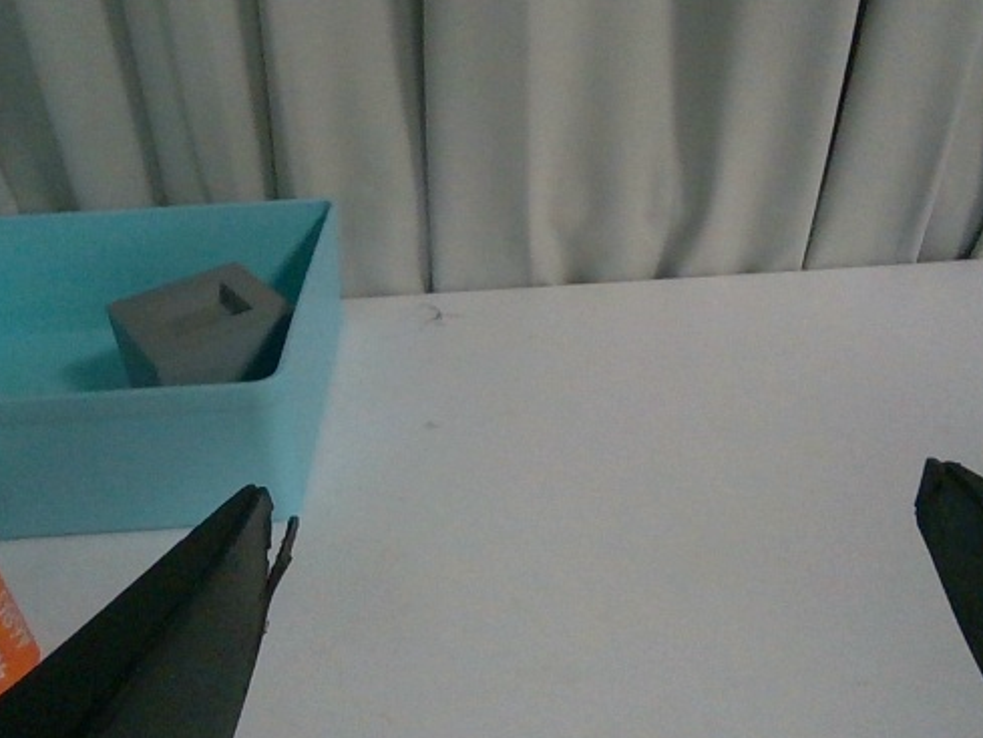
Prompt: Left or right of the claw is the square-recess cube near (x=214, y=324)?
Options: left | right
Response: left

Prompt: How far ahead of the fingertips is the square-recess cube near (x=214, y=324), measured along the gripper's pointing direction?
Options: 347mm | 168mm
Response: 347mm

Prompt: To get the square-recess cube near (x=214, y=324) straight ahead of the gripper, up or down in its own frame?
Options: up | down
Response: down

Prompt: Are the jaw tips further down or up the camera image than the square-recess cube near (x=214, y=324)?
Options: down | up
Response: down

